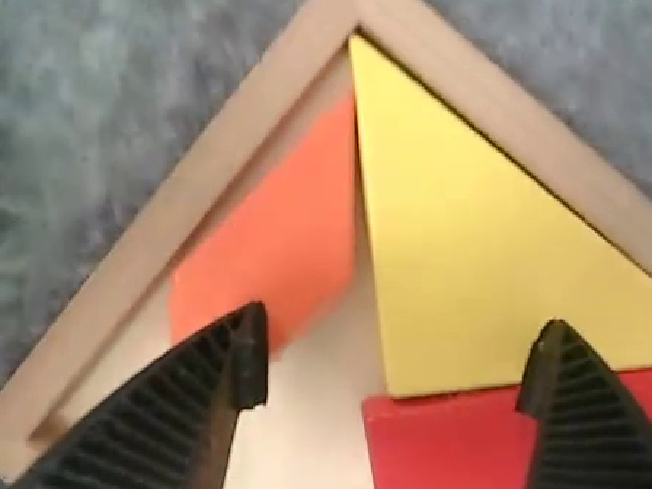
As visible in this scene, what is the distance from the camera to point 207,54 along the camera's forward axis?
0.418 ft

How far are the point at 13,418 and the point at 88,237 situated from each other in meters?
0.039

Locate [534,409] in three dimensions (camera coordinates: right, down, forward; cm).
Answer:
(3.4, 2.7, 11.0)

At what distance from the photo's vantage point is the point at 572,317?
0.133 metres

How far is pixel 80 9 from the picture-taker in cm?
12.5

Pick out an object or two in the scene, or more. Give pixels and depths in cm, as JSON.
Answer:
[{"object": "yellow triangle", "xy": [479, 252], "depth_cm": 13.1}, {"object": "square wooden tray", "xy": [262, 90], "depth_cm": 12.4}]

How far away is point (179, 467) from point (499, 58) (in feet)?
0.310

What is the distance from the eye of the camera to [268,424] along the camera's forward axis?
0.143 meters

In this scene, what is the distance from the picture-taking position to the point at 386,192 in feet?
0.421

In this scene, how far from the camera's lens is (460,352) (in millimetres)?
135

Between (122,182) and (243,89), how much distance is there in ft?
0.104

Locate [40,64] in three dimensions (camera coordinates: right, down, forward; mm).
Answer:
(-56, -35, 127)

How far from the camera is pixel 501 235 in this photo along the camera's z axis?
13.0 cm

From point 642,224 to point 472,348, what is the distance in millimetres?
40

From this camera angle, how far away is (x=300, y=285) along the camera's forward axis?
13.2 centimetres
